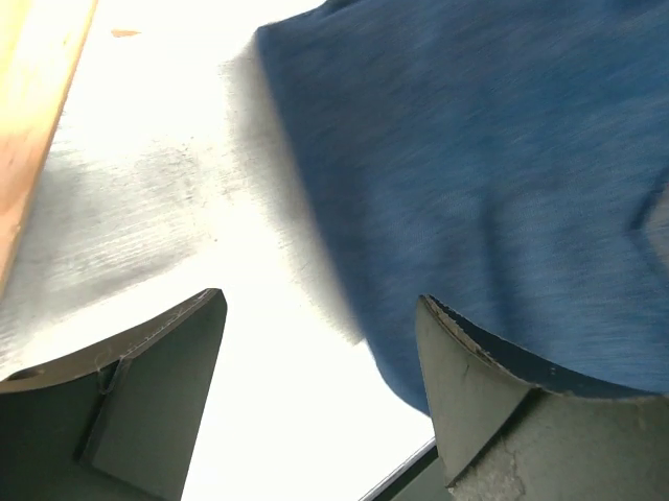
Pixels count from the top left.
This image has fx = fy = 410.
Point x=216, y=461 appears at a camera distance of 244mm.
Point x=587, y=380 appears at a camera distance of 75mm.
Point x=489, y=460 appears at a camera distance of 78mm.
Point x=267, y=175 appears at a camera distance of 230mm.
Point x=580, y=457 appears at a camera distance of 54mm.
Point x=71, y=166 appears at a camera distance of 175mm.
